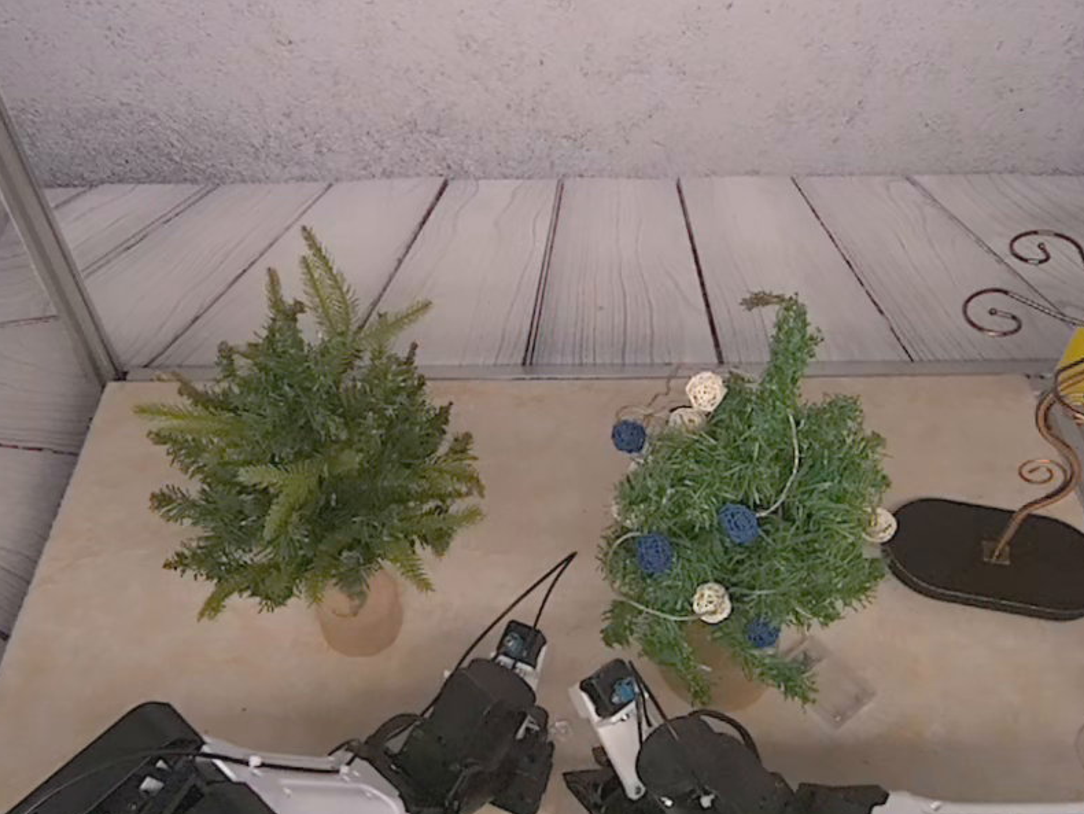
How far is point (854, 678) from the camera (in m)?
0.97
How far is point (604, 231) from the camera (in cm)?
113.6
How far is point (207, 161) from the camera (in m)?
1.07
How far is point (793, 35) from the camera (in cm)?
96.6
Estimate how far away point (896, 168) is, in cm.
107.8
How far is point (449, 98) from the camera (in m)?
1.02
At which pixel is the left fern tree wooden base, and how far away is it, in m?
(360, 610), 0.974 m
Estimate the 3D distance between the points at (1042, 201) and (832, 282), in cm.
22.9
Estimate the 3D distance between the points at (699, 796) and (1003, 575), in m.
0.55
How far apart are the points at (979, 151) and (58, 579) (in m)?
1.04
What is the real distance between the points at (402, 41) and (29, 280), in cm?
49.4
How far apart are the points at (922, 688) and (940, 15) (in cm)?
62.3
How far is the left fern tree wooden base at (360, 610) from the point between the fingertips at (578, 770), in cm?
26.6
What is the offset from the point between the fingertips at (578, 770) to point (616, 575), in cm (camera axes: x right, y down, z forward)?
3.1, -15.8, -0.4
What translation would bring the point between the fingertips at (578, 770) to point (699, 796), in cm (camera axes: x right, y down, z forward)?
6.7, -4.8, -20.5
